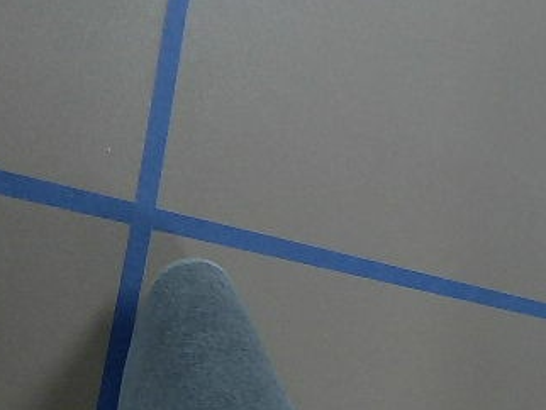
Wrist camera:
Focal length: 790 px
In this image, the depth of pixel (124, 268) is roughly 36.1 cm.
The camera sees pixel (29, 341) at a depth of 33.8 cm.
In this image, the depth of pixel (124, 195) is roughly 36.3 cm.
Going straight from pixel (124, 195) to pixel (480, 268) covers 22.4 cm.
